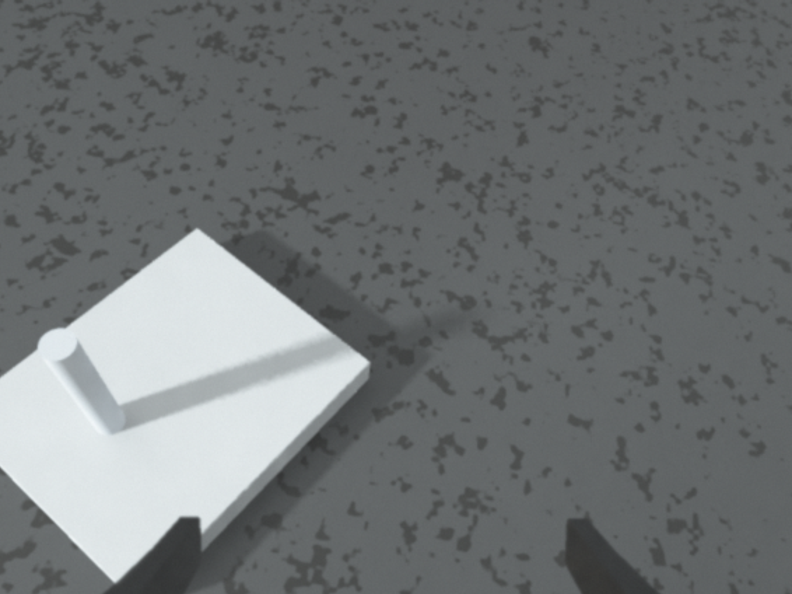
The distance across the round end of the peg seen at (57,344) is 1.1 centimetres.
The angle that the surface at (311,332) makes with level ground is 0°.
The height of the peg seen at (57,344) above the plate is 5.9 centimetres.
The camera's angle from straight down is 34°.
